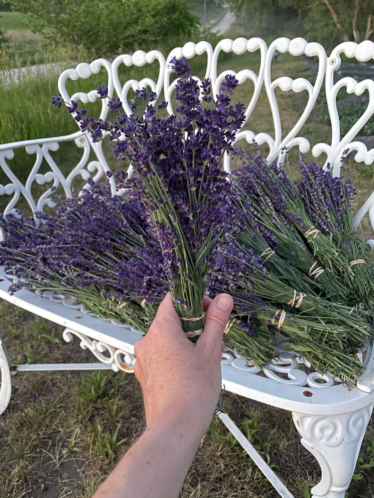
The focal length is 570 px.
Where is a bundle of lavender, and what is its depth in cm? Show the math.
Location: (178, 177)
Endpoints: (172, 61), (198, 334)
Size in the image = √((198 − 172)² + (334 − 61)²) = 274 px
Physical size ≈ 32.0 cm
Distance from the camera = focal length × physical size / size in the image = 570 × 32.0 / 274 = 66.6 cm
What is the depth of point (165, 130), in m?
0.656
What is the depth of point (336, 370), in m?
0.898
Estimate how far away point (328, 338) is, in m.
0.907
